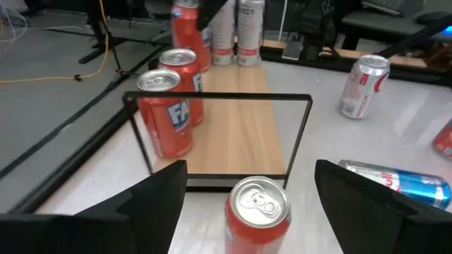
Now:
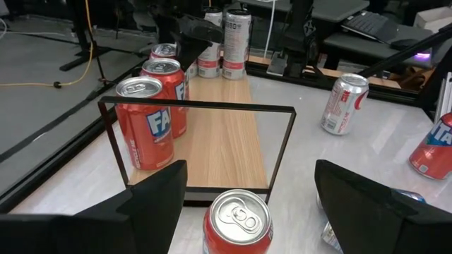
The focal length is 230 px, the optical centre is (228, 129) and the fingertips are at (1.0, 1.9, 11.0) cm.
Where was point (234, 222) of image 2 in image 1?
[254, 207]
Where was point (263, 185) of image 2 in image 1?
[281, 171]
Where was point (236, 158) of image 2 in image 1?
[254, 145]
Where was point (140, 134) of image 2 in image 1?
[161, 125]
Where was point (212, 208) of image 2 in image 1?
[232, 194]
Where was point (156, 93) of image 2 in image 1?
[175, 85]
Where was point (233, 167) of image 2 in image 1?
[251, 155]
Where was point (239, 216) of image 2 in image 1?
[258, 201]
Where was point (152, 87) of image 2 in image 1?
[171, 79]
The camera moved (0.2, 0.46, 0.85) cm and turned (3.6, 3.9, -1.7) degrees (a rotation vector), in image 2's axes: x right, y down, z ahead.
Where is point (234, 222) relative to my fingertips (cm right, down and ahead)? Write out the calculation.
Same point in image 1: (254, 207)
Lens distortion: small
With the camera's turn undone = (254, 207) rotated by (-3.6, -3.9, 1.7) degrees = (236, 224)
Parallax in x = 236 - 234 = 2 px, too small to triangulate
Depth: about 19.7 cm
Right of the camera: about 0.6 cm
Down from the camera: about 8.1 cm
Offset = (right, down, depth) - fingertips = (0.6, 8.1, 19.7) - (1.0, 1.9, 11.0) = (-0.4, 6.2, 8.7) cm
Between the fingers? no
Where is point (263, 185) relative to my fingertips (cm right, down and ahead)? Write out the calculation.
Same point in image 1: (281, 171)
Lens distortion: small
With the camera's turn undone = (281, 171) rotated by (-3.6, -3.9, 1.7) degrees = (264, 187)
Parallax in y = 187 - 185 = 2 px, too small to triangulate
Depth: about 32.7 cm
Right of the camera = (x - centre x) * depth / focal length = (263 - 228) * 32.7 / 230 = 5.0 cm
Down from the camera = (y - centre y) * depth / focal length = (185 - 129) * 32.7 / 230 = 8.0 cm
Offset = (right, down, depth) - fingertips = (5.0, 8.0, 32.7) - (1.0, 1.9, 11.0) = (4.0, 6.1, 21.7) cm
Between the fingers? no
